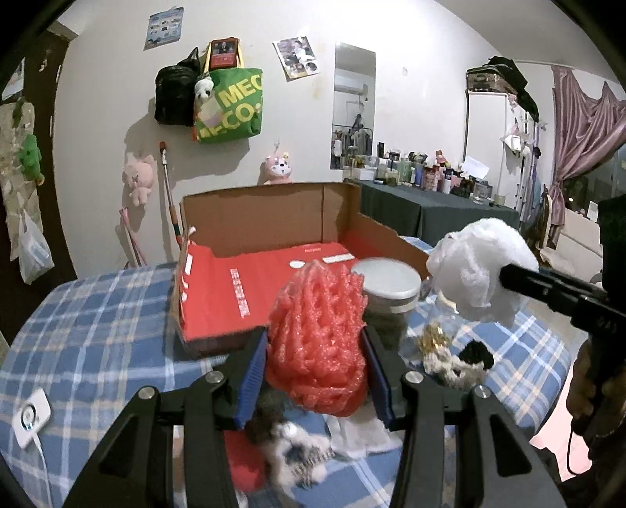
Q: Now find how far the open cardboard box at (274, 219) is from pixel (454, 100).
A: 2034 millimeters.
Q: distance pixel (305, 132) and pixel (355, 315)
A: 1356 millimeters.
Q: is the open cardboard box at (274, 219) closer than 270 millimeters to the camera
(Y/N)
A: N.
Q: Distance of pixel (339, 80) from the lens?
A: 1084 millimeters.
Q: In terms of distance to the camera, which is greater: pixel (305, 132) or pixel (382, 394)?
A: Pixel (305, 132).
